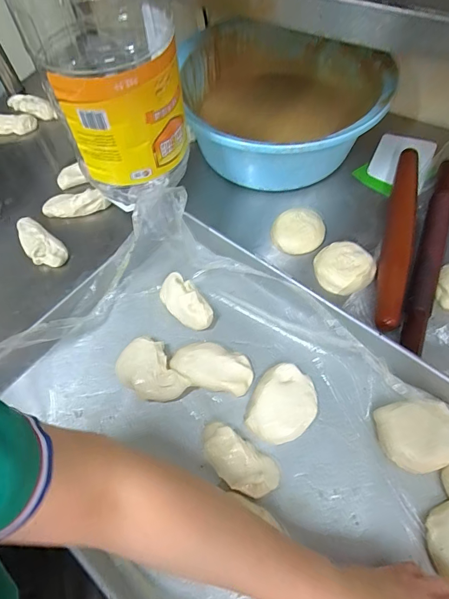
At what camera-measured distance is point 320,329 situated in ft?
1.538

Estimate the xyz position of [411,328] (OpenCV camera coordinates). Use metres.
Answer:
(0.251, 0.039, 0.501)

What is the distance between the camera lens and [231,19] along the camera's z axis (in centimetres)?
65.4

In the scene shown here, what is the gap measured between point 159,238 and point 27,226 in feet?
0.851

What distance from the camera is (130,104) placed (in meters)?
0.398

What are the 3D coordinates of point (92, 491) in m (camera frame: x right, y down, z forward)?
(-0.091, 0.133, 0.260)

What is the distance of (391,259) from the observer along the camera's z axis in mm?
555

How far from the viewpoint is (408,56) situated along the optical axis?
0.634 m

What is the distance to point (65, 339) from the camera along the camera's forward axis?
0.534m

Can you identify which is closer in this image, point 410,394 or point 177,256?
point 410,394

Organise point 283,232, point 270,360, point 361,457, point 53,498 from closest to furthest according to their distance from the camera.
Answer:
1. point 53,498
2. point 361,457
3. point 270,360
4. point 283,232

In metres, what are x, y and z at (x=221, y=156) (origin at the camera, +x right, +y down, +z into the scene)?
(-0.005, -0.220, 0.575)

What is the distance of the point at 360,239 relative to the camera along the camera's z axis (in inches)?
24.40

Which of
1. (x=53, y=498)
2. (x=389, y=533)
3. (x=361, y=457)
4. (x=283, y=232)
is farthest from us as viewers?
(x=283, y=232)

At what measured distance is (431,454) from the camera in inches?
16.66

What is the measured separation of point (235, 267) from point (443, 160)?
17.33 inches

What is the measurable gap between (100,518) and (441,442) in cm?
37.2

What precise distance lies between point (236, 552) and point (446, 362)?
14.17 inches

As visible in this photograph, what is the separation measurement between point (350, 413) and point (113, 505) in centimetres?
31.4

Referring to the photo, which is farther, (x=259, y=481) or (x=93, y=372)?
(x=93, y=372)

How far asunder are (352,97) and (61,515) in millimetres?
733

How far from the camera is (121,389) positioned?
50.1 cm

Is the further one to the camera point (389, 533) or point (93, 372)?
point (93, 372)
